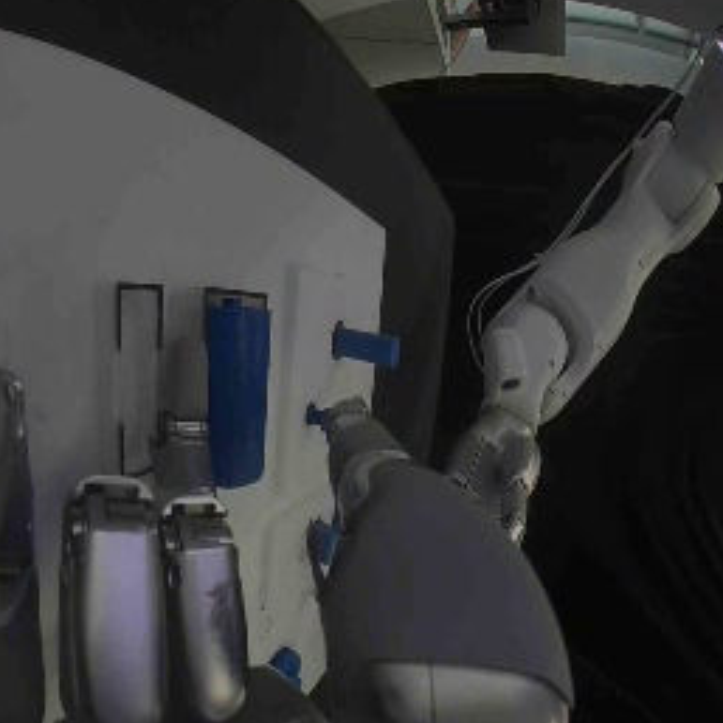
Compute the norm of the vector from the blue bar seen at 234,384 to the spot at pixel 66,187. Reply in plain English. A string stretched from the blue bar seen at 234,384 to the spot at pixel 66,187 would measure 8.3 cm.
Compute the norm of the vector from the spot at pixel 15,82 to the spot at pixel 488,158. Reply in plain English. A string stretched from the spot at pixel 15,82 to the spot at pixel 488,158 would measure 140.6 cm.
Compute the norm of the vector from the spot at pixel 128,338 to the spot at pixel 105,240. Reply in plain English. A string stretched from the spot at pixel 128,338 to the spot at pixel 105,240 would measure 3.0 cm.
